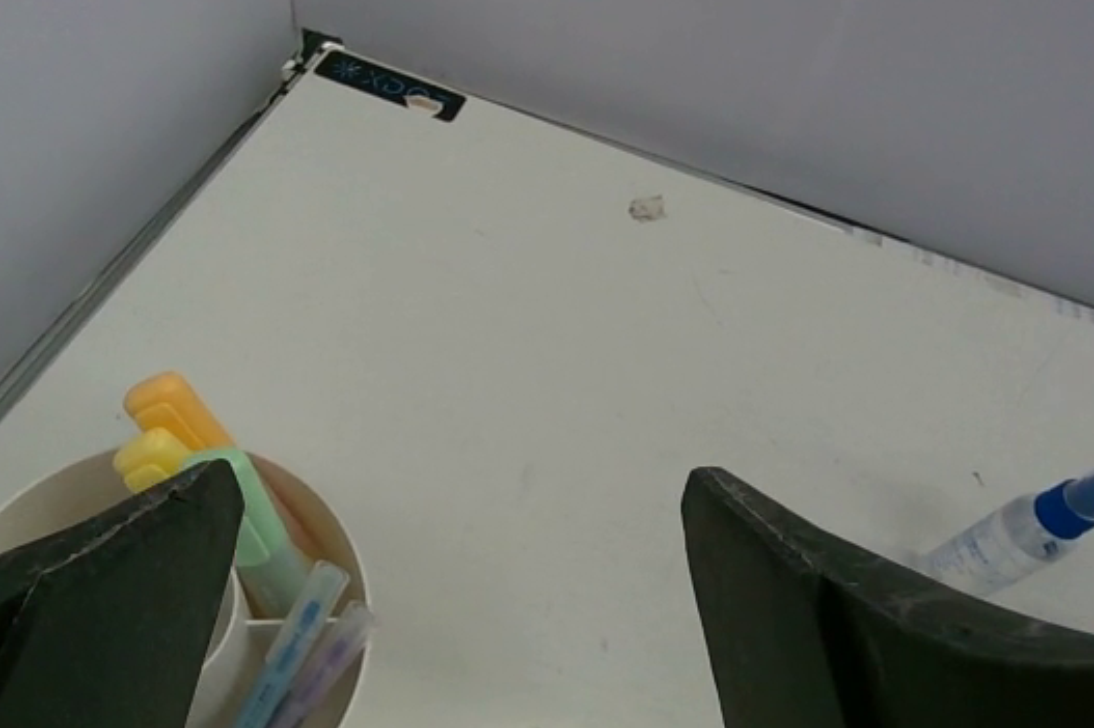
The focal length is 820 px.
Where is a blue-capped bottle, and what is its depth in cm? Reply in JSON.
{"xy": [1030, 529], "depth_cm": 36.0}
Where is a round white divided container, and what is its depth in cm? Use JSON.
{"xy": [84, 488], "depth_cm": 31.0}
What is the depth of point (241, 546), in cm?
27.5
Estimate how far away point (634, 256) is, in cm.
53.8
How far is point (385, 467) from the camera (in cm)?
42.7
